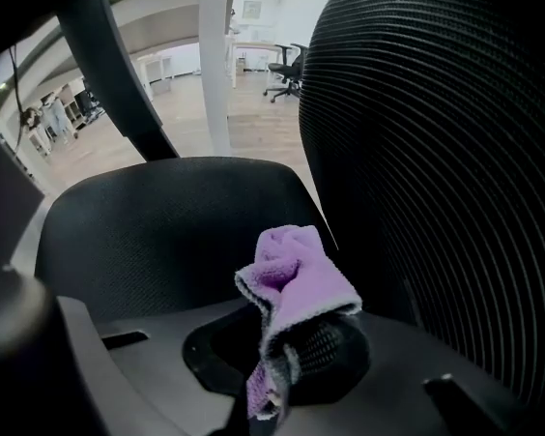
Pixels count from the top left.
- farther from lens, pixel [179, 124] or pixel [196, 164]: Pixel [179, 124]
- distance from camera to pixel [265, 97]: 165.5 cm
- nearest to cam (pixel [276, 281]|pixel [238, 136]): Pixel [276, 281]
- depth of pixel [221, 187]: 14.1 cm
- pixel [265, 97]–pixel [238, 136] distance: 116.9 cm
